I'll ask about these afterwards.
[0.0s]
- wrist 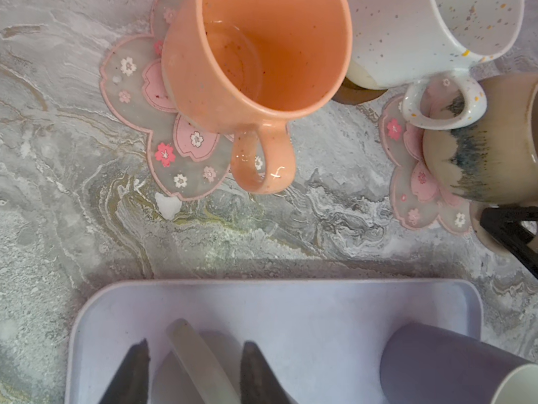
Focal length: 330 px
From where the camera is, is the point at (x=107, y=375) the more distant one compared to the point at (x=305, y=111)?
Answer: yes
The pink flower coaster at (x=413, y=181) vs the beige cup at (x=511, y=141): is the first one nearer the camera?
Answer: no
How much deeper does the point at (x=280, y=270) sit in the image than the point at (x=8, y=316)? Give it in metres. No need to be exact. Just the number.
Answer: 0.10
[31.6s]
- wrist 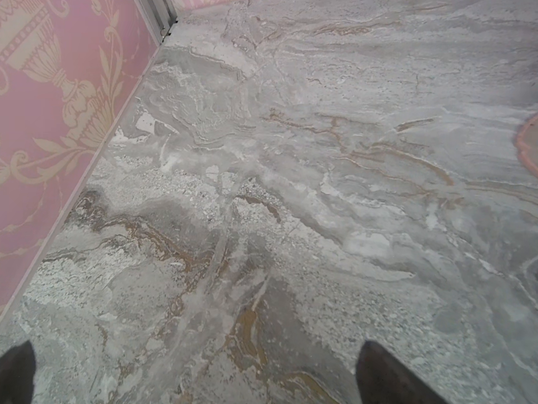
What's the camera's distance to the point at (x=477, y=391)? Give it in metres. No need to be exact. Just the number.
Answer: 0.18
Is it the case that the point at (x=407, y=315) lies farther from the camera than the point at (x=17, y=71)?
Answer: no
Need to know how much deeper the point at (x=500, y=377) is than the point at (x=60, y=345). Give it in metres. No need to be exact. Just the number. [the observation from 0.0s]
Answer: 0.07
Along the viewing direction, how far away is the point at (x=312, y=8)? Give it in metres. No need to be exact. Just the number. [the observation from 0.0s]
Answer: 0.19
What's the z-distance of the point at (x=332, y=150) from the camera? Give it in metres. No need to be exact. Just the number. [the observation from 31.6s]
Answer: 0.26
